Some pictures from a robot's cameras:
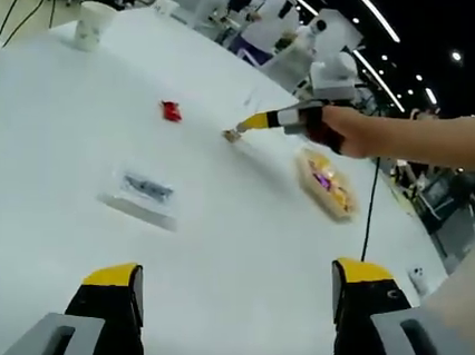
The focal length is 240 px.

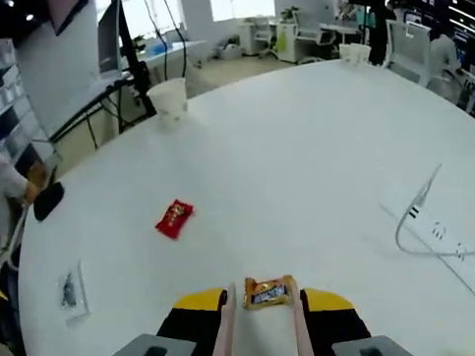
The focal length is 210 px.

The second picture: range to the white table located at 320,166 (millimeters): 247
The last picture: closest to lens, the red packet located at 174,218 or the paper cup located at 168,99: red packet
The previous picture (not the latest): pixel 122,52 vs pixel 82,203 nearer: pixel 82,203
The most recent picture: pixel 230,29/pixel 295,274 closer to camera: pixel 295,274
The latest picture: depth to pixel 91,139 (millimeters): 2414
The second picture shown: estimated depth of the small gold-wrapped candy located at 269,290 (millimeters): 148
